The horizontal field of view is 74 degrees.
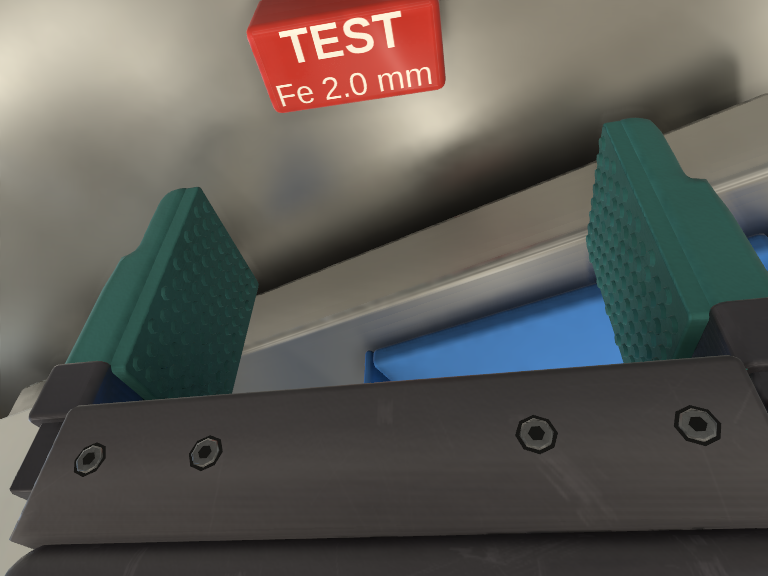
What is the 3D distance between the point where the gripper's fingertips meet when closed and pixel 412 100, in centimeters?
8.7

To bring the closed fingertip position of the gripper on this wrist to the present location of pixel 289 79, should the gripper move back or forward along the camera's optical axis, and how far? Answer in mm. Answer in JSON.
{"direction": "forward", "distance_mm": 36}

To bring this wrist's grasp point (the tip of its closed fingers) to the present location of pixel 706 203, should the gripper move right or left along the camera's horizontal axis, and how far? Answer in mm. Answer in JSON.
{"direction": "right", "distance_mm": 51}

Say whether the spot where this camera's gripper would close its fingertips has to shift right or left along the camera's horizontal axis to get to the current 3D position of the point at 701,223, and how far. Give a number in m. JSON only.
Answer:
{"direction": "right", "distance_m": 0.048}

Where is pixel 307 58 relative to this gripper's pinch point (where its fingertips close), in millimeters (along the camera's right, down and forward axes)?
(-29, -54, 30)

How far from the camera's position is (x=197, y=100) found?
20.0cm

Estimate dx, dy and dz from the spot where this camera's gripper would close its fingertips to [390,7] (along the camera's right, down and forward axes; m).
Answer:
(-0.003, -0.064, 0.019)

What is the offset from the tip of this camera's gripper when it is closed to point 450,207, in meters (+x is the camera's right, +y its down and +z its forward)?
(0.027, -0.020, 0.110)

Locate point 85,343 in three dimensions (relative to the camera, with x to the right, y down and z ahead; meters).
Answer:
(-0.056, 0.010, 0.096)

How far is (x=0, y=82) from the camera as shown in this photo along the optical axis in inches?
7.72

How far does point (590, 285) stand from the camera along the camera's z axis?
0.198 m

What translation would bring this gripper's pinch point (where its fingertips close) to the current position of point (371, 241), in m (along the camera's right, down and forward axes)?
(-0.011, -0.005, 0.128)

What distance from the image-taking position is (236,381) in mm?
272

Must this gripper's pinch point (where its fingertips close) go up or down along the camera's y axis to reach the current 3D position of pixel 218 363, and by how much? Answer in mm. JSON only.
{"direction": "down", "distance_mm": 37}

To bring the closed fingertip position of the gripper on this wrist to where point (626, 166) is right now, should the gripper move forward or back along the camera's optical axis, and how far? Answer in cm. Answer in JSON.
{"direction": "back", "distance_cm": 3.3}

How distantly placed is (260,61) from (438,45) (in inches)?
2.22

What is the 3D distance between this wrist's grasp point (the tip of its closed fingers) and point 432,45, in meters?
0.063

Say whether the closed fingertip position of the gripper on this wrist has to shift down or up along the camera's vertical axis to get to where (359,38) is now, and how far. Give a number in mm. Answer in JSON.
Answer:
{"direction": "up", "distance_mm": 58}

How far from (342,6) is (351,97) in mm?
27

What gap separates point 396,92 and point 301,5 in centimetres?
3.9
